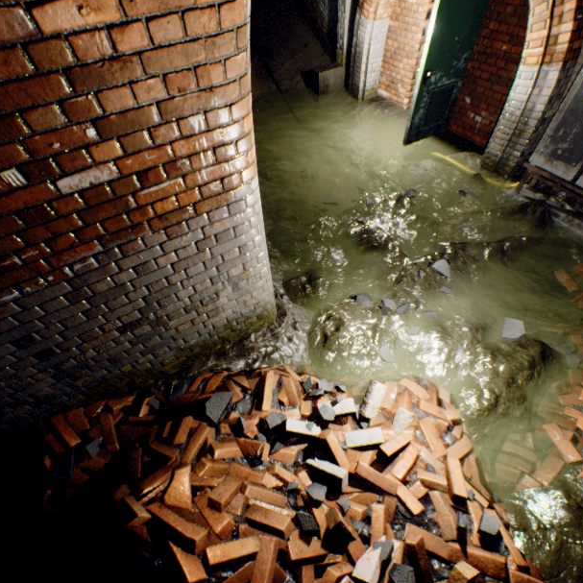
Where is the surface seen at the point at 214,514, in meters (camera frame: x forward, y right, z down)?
(1.92, -0.48, 1.40)

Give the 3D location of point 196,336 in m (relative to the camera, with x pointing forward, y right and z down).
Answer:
(2.72, -0.84, 0.40)

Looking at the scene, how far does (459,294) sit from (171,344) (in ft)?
10.6

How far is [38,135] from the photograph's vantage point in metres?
1.22

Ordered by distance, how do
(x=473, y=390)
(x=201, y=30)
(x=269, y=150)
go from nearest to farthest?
1. (x=201, y=30)
2. (x=473, y=390)
3. (x=269, y=150)

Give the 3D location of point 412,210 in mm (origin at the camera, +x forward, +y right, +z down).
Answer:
(4674, 1829, -1217)

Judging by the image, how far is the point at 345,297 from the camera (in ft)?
12.3

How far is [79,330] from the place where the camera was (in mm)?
2035

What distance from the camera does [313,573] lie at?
1.96 metres

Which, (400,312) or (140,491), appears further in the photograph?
(400,312)

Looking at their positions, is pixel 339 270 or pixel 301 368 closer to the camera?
pixel 301 368

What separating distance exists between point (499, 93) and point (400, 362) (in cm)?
467

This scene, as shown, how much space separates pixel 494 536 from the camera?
2.14 metres

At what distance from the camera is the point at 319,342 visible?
3.32 m

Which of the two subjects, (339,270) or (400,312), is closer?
(400,312)

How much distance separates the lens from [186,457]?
2203mm

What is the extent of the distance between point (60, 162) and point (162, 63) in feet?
1.98

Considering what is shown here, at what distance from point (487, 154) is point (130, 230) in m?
5.44

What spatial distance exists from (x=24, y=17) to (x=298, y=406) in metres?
2.69

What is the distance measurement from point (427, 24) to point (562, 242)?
14.4 feet

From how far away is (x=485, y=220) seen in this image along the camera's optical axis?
4465 mm

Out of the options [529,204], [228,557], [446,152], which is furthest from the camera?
[446,152]

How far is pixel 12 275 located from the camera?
157 cm
